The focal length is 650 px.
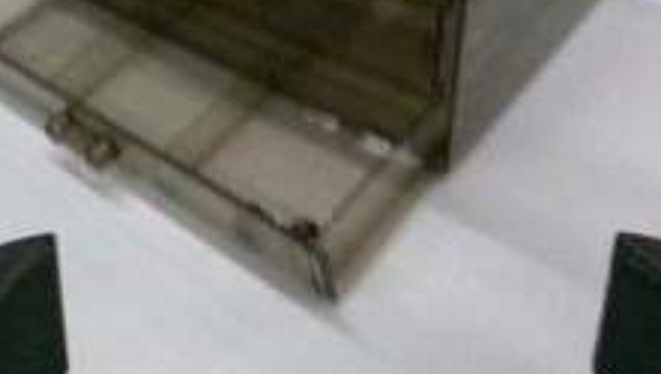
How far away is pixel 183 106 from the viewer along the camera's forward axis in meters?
0.272

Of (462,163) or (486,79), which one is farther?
(462,163)

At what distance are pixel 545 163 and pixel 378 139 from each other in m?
0.060

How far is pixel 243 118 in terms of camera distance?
10.35 inches

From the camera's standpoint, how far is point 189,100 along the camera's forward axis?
27.3 cm

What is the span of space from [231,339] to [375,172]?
0.225 feet

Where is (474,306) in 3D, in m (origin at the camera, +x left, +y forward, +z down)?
(-0.044, 0.205, 0.037)

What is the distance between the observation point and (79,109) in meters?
0.233

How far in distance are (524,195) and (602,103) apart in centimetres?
5.6

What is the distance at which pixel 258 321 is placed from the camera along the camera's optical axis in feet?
0.672

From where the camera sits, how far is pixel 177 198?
0.232 meters

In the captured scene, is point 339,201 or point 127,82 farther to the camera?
point 127,82

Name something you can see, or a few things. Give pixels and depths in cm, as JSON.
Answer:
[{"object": "small knob", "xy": [85, 139], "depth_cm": 24.0}]

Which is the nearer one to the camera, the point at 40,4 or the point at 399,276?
the point at 399,276

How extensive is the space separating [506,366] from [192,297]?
10.0 cm

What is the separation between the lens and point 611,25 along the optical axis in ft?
0.939

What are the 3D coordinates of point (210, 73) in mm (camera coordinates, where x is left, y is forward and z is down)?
(53, 284, -49)

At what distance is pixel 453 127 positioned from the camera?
0.216 metres
